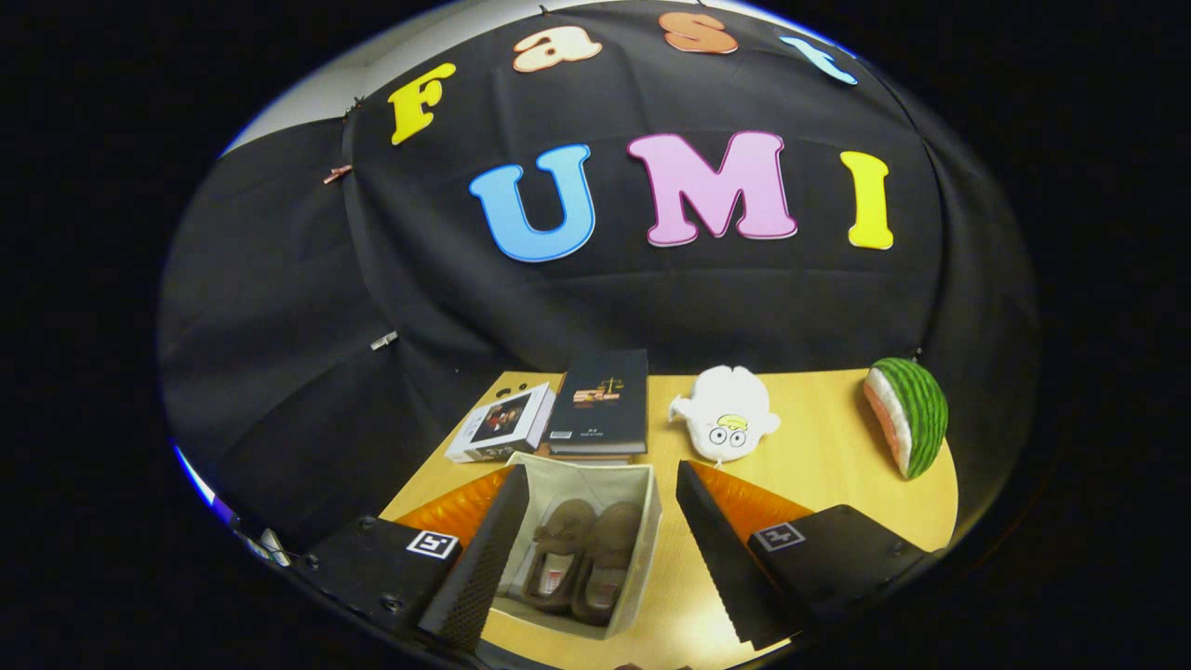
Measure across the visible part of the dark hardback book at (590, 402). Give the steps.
Actual span ≈ 16.5 cm
Opposite edges: (555, 402), (646, 402)
Span in pixels = 646 - 555 = 91 px
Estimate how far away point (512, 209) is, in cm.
64.5
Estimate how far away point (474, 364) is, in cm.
93.5
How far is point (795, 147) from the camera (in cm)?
43.2
